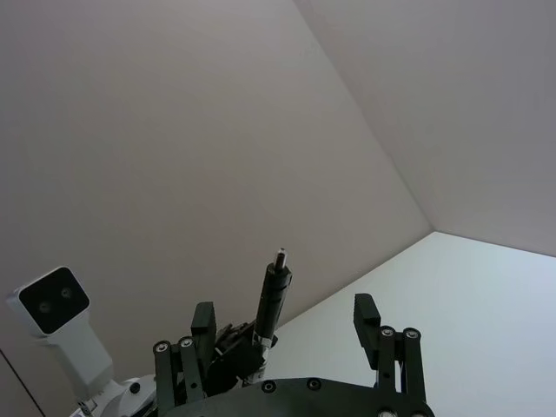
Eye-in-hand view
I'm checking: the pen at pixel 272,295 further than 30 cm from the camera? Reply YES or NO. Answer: NO
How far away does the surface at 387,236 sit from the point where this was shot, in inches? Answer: Roughly 30.8 in from the viewpoint.
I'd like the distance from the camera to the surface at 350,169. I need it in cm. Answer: Depth: 77.5 cm.
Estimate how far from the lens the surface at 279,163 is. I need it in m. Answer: 0.761 m.
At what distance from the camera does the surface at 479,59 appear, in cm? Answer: I'd estimate 36.8 cm.
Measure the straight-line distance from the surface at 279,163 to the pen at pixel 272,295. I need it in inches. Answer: They're about 23.8 in apart.
